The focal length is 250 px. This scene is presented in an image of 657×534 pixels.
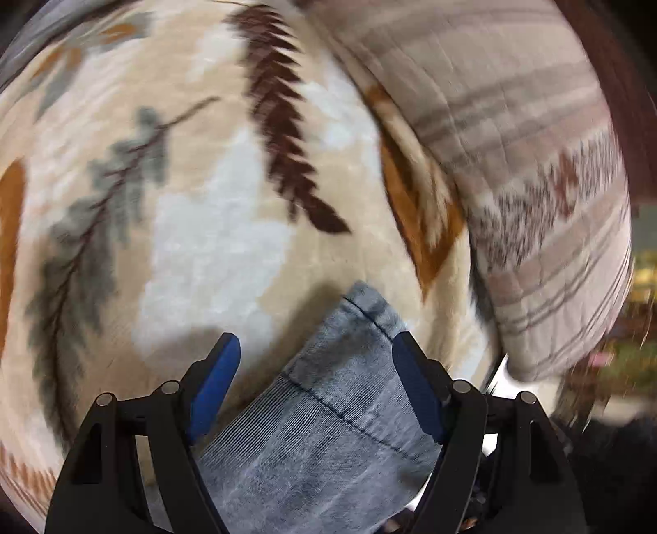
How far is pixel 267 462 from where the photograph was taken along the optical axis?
0.106 metres

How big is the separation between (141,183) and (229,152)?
0.053m

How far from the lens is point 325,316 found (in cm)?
14.5

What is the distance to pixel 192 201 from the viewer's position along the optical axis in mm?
120

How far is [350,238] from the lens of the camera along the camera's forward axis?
0.154m

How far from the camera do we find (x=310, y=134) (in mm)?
147

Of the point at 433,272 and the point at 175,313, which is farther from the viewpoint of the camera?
the point at 433,272

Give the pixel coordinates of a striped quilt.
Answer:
(534,164)

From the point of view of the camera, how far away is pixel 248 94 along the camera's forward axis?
0.132 meters

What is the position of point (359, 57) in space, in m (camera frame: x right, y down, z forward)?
(0.035, -0.179, 0.157)

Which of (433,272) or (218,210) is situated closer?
(218,210)

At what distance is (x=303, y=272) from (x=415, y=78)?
0.169 m

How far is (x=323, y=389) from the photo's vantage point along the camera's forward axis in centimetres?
12.5

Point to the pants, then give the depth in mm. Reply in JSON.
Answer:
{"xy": [349, 394], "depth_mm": 130}

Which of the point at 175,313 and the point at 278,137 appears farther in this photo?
the point at 278,137

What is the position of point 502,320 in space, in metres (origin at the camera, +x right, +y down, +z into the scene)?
(0.193, 0.055, 0.209)

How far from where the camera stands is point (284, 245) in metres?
0.139

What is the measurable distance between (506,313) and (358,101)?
23.9cm

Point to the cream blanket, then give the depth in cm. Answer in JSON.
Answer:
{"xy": [214, 230], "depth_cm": 12.4}

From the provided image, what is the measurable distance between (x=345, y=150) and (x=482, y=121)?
0.113m
